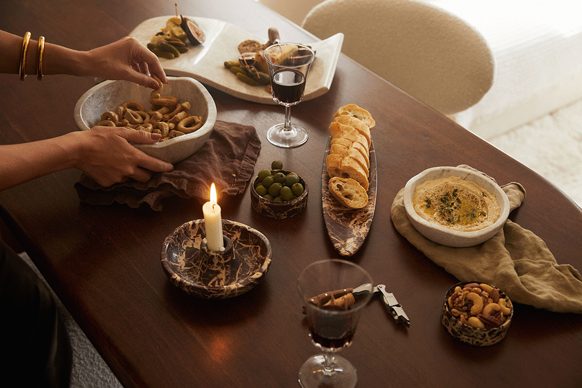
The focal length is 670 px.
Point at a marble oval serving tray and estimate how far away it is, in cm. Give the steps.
Pixel: (227, 50)
Endpoints: (129, 34), (333, 73)
Apparent size = √((333 − 129)² + (73 − 34)²) = 208 px
True size ≈ 43.0 cm
Distance from the camera = focal length × true size ÷ apparent size = 670 × 43.0 ÷ 208 = 138.5 cm
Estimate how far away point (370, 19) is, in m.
1.63
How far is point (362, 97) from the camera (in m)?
1.33
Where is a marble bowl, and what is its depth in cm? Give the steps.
Pixel: (142, 95)
Endpoints: (79, 99), (214, 122)
Apparent size = √((214 − 79)² + (122 − 99)²) = 137 px
True size ≈ 23.5 cm
Distance from the camera = focal length × true size ÷ apparent size = 670 × 23.5 ÷ 137 = 114.9 cm
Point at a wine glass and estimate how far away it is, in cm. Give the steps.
Pixel: (288, 88)
Endpoints: (286, 146), (289, 43)
Apparent size = √((289 − 286)² + (146 − 43)²) = 103 px
True size ≈ 18.1 cm
Distance from the camera = focal length × true size ÷ apparent size = 670 × 18.1 ÷ 103 = 117.7 cm
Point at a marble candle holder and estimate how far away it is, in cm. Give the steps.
Pixel: (216, 263)
Endpoints: (161, 258), (270, 258)
Apparent size = 270 − 161 = 109 px
True size ≈ 15.6 cm
Distance from the camera = focal length × true size ÷ apparent size = 670 × 15.6 ÷ 109 = 95.9 cm
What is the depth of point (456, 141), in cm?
121.0
